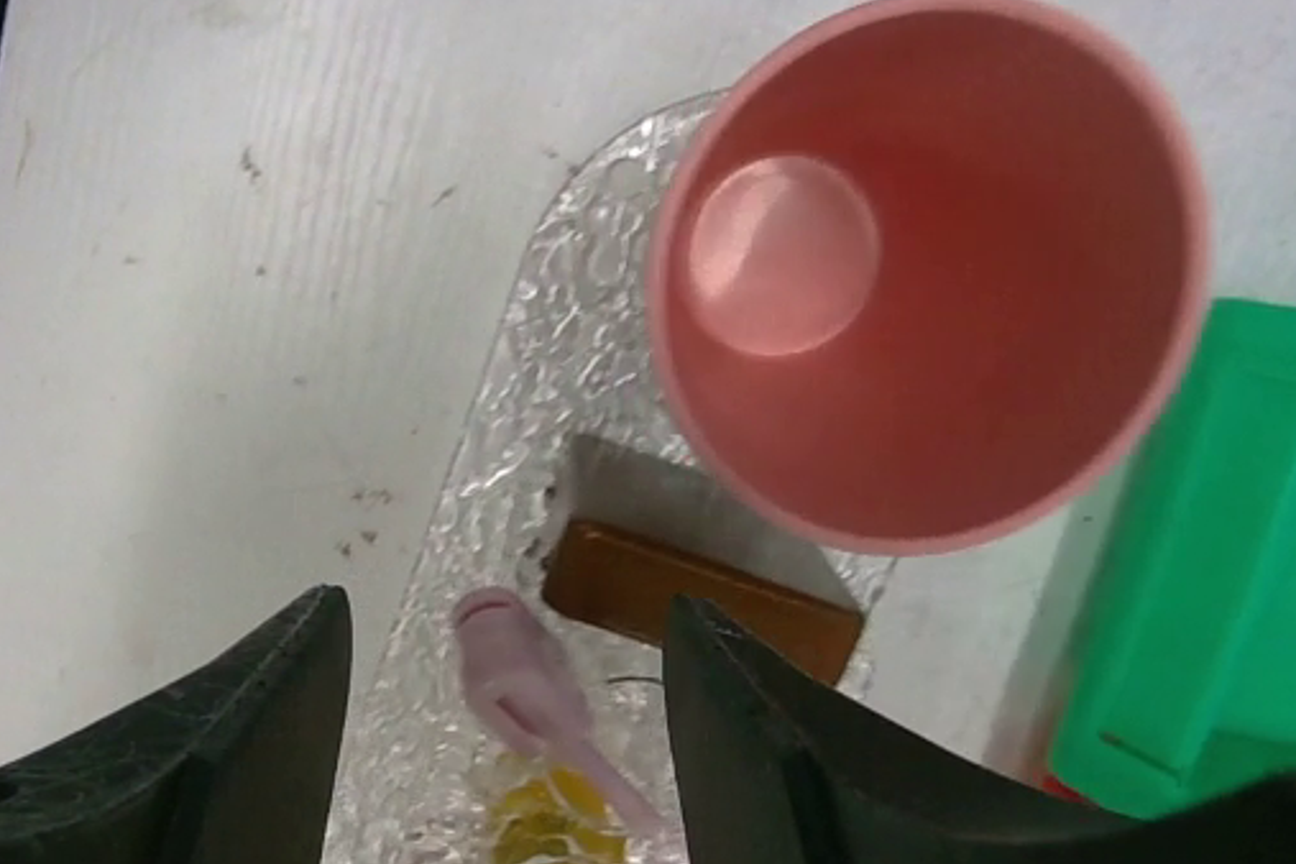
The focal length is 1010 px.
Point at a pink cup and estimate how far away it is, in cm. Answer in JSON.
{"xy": [926, 267], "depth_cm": 22.2}
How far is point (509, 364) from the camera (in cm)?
25.5
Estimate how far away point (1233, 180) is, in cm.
23.5
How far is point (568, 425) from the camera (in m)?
0.258
